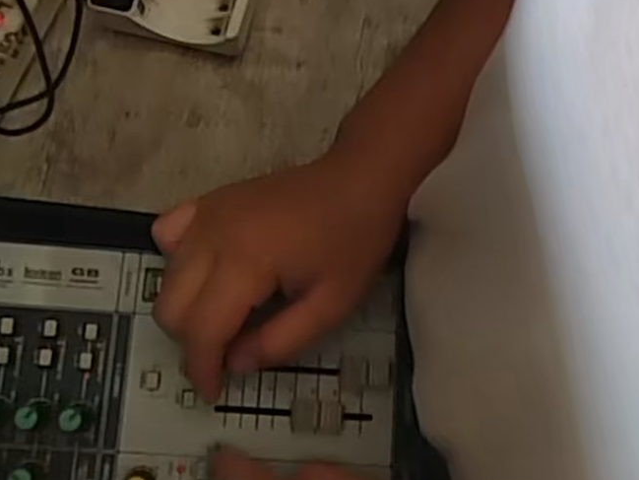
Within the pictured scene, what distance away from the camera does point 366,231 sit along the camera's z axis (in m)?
0.318

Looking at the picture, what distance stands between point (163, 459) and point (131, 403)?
2.8 cm

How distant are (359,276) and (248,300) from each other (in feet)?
0.156

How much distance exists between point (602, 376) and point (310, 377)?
0.194 meters

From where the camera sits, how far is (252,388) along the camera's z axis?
344 mm

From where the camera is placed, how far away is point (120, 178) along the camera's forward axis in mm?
417

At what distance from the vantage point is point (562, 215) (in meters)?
0.174

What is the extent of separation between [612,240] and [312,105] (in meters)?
0.283

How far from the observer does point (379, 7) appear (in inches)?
17.24

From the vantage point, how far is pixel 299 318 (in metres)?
0.316

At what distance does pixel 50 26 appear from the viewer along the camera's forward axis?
426 mm

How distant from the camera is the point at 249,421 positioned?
0.341m

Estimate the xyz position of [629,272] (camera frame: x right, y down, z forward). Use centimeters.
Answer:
(6.2, 0.6, 15.7)

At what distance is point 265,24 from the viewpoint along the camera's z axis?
436mm

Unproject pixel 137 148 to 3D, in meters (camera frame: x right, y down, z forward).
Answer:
(-0.099, -0.050, 0.423)

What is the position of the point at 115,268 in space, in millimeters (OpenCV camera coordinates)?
(-91, 12, 347)
